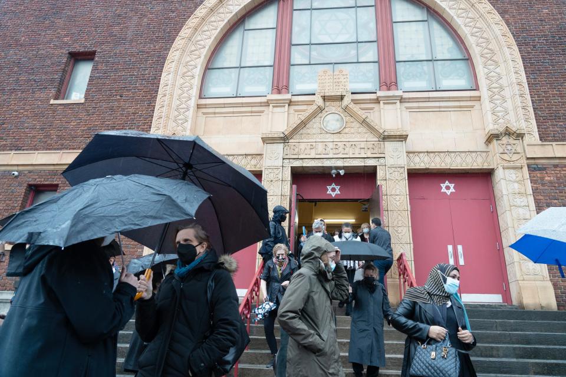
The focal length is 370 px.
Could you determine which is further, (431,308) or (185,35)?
(185,35)

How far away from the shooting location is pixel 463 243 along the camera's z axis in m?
9.55

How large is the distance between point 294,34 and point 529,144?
7616 mm

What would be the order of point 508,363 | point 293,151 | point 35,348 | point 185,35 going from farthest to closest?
point 185,35
point 293,151
point 508,363
point 35,348

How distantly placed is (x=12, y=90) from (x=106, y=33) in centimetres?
347

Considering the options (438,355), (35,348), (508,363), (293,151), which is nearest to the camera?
(35,348)

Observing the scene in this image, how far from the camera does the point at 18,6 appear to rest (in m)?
13.3

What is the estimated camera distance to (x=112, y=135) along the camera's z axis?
3.06m

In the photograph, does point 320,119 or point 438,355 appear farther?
point 320,119

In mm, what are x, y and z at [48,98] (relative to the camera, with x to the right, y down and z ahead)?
(-7323, -2810, 11703)

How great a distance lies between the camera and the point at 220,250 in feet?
11.6

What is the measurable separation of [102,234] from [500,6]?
13.3 m

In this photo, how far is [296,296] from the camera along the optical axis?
10.1 ft

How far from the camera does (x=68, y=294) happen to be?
2.09 m

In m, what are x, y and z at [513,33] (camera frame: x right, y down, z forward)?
(6.75, -4.52, 10.95)

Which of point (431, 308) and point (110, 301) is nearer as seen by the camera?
point (110, 301)

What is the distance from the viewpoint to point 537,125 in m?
9.89

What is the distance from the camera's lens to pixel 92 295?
216cm

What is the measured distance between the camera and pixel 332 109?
1052 centimetres

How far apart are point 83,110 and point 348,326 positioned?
991cm

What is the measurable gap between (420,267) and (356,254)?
4493 mm

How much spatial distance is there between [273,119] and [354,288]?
21.7ft

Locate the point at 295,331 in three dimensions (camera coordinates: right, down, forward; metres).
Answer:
(0.10, 1.13, 2.95)
